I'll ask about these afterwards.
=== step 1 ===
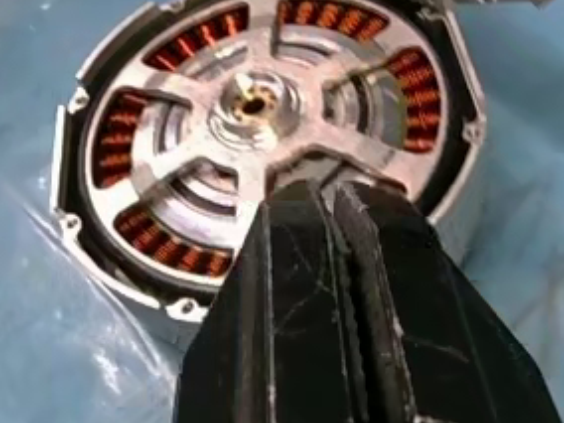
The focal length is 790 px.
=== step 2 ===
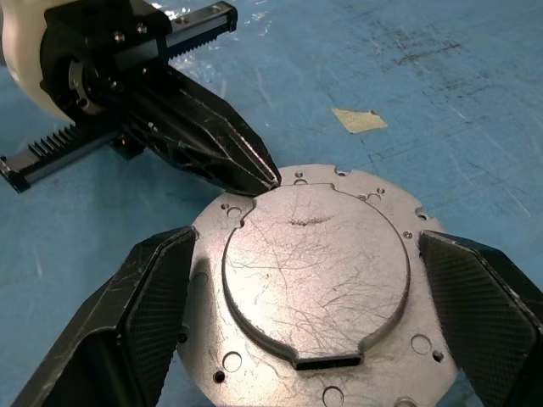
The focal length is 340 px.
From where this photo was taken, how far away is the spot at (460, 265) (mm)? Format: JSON {"answer_mm": 81}
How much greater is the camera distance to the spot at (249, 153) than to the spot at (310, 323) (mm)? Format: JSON {"answer_mm": 37}
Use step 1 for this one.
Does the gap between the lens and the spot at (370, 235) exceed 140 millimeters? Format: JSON {"answer": false}
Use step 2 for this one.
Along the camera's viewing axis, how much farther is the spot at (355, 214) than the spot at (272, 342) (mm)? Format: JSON {"answer_mm": 22}
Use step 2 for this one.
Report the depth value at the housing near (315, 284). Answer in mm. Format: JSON {"answer_mm": 90}
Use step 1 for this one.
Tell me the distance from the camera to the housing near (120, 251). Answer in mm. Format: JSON {"answer_mm": 153}
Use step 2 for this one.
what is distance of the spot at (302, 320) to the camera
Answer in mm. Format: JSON {"answer_mm": 84}
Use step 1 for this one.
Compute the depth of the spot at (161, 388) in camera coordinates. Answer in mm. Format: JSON {"answer_mm": 171}
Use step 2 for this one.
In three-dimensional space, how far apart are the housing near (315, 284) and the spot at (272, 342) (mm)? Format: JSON {"answer_mm": 19}
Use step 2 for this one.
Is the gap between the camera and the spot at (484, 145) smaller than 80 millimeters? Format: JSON {"answer": false}
